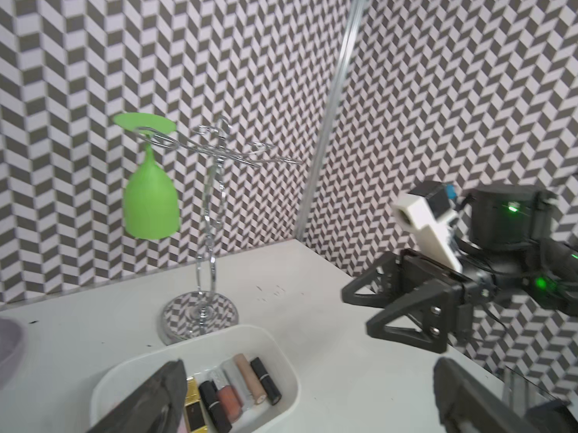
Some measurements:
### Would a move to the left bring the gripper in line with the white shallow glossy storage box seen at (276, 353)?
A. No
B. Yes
B.

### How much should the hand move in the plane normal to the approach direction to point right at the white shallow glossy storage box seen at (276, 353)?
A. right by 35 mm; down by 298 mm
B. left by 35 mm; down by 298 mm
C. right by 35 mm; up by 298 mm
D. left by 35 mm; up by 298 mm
B.

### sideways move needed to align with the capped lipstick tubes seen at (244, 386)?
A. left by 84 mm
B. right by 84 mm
A.

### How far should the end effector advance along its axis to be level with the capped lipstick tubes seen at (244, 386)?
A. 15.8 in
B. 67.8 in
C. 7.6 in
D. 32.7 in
C.

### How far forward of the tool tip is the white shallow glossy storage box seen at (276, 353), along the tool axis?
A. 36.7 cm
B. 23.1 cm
B.

